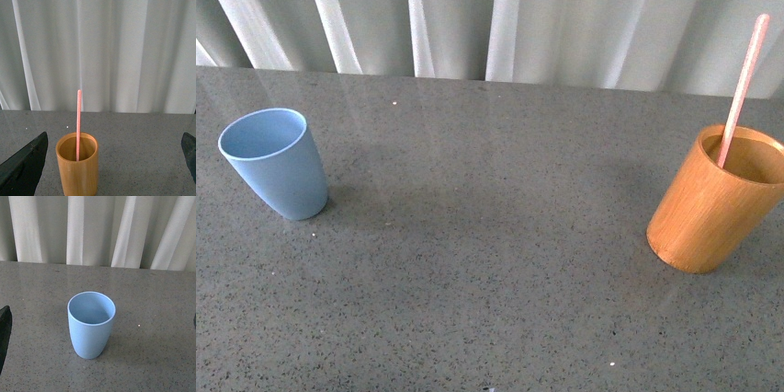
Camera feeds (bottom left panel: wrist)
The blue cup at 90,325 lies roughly 9.0 inches from the fingertips.
